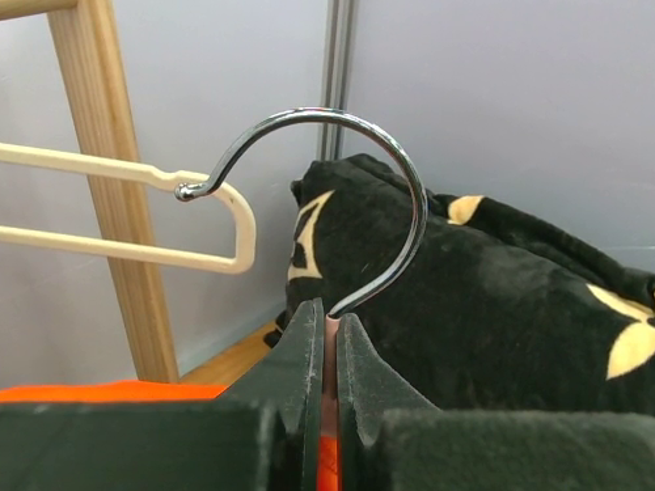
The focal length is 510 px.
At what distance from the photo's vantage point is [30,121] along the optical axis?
1.604 feet

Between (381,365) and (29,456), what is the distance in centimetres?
7.3

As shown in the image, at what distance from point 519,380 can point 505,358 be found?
24 mm

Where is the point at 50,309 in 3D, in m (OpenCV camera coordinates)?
(-0.321, 0.074, 0.591)

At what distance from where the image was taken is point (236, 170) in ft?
2.335

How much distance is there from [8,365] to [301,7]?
56.2cm

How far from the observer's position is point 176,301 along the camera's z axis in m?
0.741

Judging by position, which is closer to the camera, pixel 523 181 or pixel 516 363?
pixel 516 363

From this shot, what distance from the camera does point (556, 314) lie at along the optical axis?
48.0 centimetres

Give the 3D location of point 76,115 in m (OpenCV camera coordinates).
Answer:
(-0.181, -0.093, 0.370)

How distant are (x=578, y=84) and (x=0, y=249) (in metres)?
0.633

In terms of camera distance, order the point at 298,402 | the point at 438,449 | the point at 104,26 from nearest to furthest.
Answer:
the point at 438,449
the point at 298,402
the point at 104,26

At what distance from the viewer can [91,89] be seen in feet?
1.142

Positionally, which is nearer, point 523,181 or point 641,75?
point 641,75

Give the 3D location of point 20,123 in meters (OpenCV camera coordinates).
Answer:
(-0.289, -0.115, 0.483)

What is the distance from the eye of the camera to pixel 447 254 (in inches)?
21.56

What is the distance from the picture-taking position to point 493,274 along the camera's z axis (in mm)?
523

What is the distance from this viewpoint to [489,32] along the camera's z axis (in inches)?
23.41

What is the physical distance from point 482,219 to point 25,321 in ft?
1.736

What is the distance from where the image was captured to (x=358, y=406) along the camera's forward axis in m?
0.077

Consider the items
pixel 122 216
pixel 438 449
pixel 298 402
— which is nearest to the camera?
pixel 438 449

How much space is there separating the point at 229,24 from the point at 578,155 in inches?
16.98

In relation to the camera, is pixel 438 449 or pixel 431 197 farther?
pixel 431 197
